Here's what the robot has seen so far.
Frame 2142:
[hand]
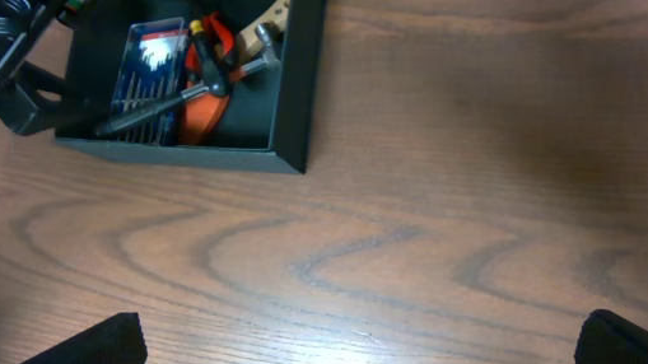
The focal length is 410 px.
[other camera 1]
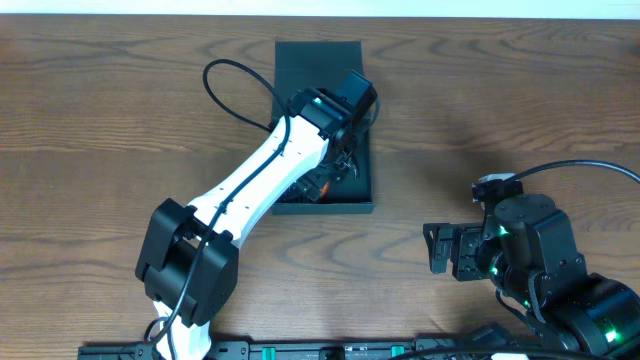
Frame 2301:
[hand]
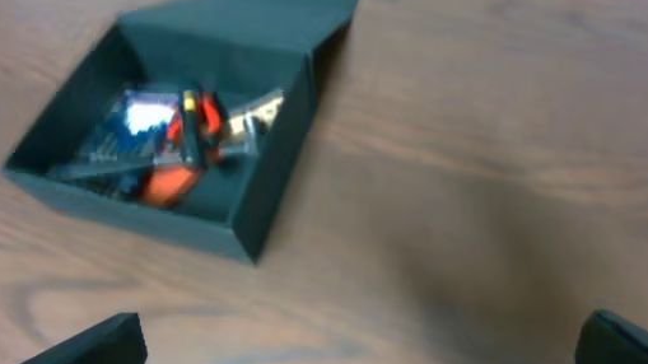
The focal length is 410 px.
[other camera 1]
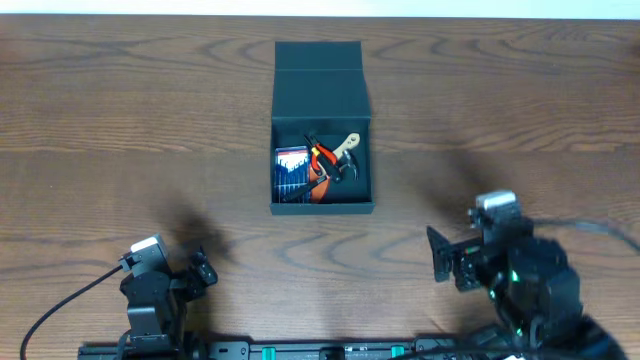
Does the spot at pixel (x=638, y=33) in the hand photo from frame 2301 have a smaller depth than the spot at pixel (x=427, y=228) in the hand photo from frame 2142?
no
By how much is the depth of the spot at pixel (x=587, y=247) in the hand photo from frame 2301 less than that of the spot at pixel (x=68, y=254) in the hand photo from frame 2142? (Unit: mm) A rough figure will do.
65 mm
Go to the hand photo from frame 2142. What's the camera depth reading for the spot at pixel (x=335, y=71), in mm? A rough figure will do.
388 mm
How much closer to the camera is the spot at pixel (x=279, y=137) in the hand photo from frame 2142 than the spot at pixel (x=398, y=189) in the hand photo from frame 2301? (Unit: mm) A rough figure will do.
72 mm
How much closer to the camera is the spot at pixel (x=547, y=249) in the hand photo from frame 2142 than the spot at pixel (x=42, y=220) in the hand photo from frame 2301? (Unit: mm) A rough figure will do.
68 mm
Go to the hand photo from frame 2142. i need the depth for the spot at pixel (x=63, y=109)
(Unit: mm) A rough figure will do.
300 mm
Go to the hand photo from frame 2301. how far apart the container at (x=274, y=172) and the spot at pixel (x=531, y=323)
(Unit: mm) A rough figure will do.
240 mm
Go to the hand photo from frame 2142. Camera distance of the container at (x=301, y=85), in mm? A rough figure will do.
352 mm
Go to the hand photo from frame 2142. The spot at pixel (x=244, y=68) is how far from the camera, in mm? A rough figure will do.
379 mm
